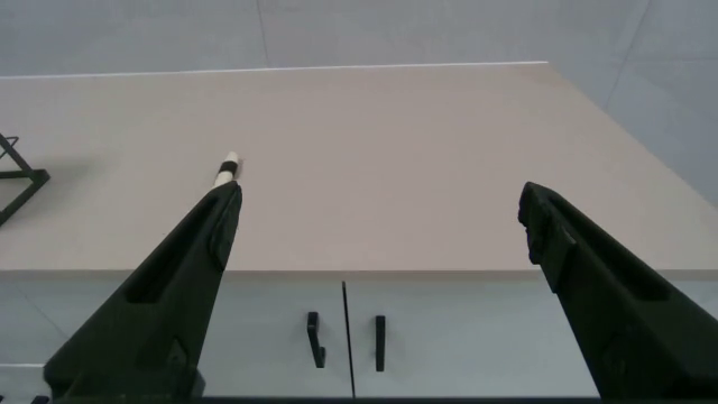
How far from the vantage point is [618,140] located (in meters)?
0.521

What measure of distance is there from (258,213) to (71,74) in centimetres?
70.7

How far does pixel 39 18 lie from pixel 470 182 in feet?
2.933

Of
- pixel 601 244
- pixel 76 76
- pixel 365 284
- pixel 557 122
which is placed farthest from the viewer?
pixel 76 76

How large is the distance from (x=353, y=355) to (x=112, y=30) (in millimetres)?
779

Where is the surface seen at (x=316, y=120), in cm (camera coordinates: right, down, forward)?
(-6.4, -13.1, 58.7)

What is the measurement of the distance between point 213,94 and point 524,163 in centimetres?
54.3

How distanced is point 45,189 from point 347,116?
42.9cm

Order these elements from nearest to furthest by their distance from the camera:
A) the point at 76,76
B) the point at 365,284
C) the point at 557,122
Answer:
the point at 365,284 < the point at 557,122 < the point at 76,76

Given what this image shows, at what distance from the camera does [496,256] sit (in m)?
0.366

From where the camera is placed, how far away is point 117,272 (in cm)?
37.8

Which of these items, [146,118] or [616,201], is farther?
[146,118]

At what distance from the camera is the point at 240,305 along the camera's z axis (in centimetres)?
41.2

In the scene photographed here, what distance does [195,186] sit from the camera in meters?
0.472

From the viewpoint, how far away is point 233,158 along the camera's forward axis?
1.635 ft

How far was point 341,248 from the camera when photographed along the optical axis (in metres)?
0.381

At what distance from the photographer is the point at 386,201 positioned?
0.432 meters

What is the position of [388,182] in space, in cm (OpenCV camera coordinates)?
(3.9, -2.5, 46.0)

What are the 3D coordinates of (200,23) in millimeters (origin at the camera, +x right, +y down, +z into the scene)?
(-307, -352, 715)

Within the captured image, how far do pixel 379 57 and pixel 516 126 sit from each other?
331 millimetres

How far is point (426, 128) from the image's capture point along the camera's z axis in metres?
0.559

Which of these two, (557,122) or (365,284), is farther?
(557,122)
